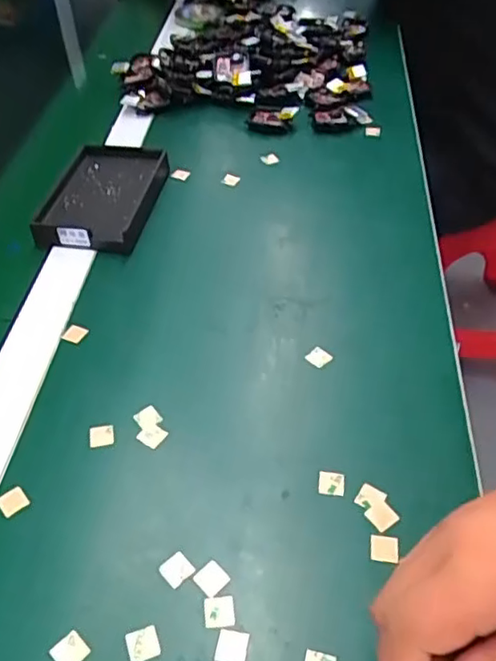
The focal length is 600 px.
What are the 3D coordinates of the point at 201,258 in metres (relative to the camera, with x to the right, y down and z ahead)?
(-0.040, -0.062, 0.516)

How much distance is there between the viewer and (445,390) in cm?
41.5

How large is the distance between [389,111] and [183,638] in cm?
60.9

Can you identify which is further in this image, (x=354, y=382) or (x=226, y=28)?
(x=226, y=28)

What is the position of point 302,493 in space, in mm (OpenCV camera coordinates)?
(34, 101, 368)

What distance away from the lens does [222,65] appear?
71.4 cm

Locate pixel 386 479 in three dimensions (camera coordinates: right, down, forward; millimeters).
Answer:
(86, 93, 372)

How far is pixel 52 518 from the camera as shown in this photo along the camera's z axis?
359 mm

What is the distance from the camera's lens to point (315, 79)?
0.753 m

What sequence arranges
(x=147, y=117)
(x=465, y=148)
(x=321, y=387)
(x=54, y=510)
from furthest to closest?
(x=465, y=148) > (x=147, y=117) > (x=321, y=387) > (x=54, y=510)

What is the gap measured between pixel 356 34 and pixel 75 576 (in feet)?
2.555

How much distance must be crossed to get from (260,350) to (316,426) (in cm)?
7.8

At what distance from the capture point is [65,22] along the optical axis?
1.612 meters

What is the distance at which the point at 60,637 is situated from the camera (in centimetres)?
31.1

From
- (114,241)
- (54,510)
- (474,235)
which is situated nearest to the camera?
(54,510)

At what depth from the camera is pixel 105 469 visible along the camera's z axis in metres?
0.382

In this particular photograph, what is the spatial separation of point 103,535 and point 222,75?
55.2 cm

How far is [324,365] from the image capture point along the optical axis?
0.441 metres

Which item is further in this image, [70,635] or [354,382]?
[354,382]

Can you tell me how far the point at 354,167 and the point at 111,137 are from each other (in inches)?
11.32

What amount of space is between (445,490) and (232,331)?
0.626 ft

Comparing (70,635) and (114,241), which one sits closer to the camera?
(70,635)

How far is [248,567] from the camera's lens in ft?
1.106
